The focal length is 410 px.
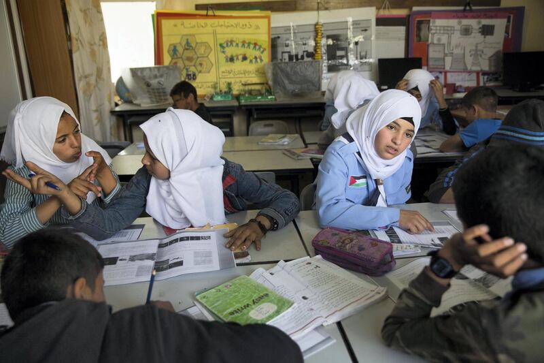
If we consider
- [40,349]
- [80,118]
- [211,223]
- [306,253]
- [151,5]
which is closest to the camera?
[40,349]

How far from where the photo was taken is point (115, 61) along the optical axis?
5.03 meters

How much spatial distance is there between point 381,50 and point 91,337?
5.10 metres

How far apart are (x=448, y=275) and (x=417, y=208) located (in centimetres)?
101

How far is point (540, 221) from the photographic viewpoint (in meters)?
0.69

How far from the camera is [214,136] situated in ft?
5.50

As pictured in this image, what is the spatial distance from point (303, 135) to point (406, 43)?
90.3 inches

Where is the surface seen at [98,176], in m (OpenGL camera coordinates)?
(-0.75, 0.02, -1.79)

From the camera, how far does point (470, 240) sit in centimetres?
75

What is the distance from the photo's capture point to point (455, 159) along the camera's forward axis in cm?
286

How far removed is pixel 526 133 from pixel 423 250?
74 centimetres

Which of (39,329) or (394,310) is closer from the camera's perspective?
(39,329)

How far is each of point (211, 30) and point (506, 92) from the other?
3613 millimetres

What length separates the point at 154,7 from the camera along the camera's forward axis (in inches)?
195

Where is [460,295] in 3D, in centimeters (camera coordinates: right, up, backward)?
(50, -30, -109)

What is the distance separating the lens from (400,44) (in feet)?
16.8

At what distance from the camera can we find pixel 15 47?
147 inches

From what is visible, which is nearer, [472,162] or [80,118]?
[472,162]

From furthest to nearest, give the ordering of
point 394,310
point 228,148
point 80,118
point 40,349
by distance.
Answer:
point 80,118 > point 228,148 > point 394,310 > point 40,349

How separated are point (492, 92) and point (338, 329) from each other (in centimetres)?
285

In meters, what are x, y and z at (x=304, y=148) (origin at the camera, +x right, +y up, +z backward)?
(0.25, 0.25, -3.15)

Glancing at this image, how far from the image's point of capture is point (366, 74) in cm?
520

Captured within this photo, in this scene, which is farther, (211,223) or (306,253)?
(211,223)
